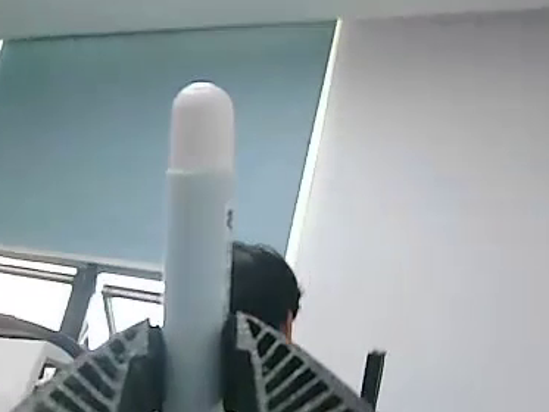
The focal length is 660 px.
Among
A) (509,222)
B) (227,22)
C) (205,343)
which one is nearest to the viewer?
(205,343)

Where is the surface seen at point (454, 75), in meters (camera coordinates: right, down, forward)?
(0.615, -0.446, 2.319)

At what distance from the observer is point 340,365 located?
2057 millimetres

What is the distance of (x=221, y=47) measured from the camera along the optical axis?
9.165 ft

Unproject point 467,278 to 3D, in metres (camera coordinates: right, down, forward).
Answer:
(0.581, 0.220, 2.018)

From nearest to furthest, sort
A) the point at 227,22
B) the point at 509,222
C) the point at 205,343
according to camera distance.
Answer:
1. the point at 205,343
2. the point at 509,222
3. the point at 227,22

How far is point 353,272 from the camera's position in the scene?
2.158 metres

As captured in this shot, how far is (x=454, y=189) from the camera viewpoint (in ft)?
7.041

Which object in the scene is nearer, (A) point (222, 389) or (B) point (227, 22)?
(A) point (222, 389)

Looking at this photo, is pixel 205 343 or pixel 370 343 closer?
pixel 205 343

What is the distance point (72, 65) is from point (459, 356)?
2192 mm

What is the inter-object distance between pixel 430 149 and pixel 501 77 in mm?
334

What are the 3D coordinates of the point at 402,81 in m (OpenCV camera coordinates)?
(0.453, -0.440, 2.384)

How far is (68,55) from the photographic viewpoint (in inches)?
124.22

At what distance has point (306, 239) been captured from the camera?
227.2 centimetres

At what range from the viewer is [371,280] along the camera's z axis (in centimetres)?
212.7

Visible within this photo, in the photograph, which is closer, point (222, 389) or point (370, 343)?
point (222, 389)

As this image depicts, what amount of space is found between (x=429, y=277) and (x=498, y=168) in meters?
0.410

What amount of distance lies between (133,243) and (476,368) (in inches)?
53.28

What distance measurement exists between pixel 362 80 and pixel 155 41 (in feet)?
3.380

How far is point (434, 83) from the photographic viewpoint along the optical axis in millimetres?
2333

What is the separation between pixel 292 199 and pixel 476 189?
24.38 inches

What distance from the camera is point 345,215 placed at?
2252 millimetres
